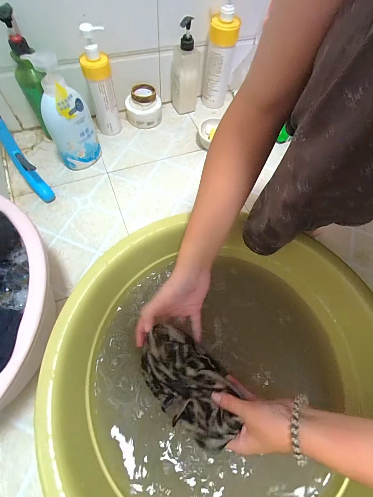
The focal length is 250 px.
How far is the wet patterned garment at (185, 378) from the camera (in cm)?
34.1
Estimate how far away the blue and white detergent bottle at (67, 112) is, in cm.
55.9
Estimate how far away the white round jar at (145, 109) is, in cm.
73.1
